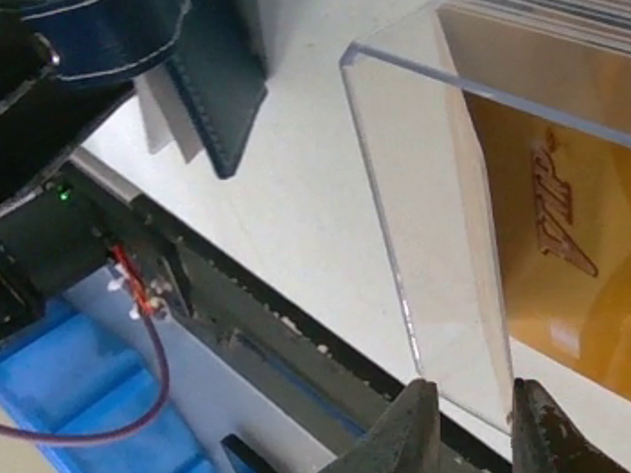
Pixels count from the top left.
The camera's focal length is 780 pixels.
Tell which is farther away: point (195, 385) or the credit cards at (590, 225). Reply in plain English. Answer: Point (195, 385) is farther.
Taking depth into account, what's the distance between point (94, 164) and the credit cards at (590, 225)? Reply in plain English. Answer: I'd say 439 mm.
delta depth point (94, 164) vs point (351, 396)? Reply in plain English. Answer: It's 110 mm farther away.
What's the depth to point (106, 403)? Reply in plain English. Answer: That's 773 mm.
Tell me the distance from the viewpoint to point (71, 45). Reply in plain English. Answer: 212 mm, roughly.
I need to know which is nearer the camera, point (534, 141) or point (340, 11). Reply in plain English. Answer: That's point (534, 141).
